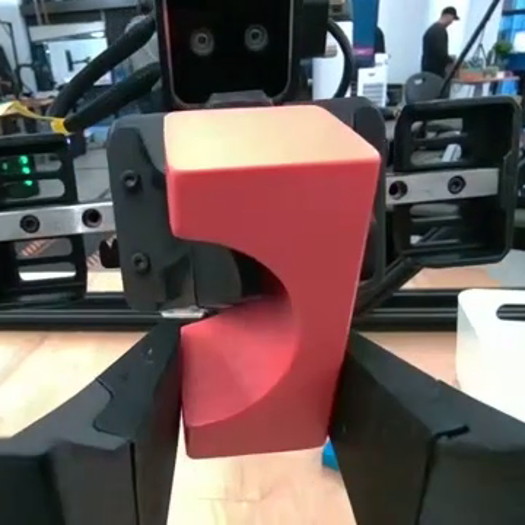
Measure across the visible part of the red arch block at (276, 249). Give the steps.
Actual size ≈ 6.7 cm
Edges: (270, 108), (286, 449)
Size in pixels = √((286 − 270)² + (449 − 108)²) = 341 px
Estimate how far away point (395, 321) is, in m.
0.53
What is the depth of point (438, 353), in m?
0.49
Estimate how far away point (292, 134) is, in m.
0.07
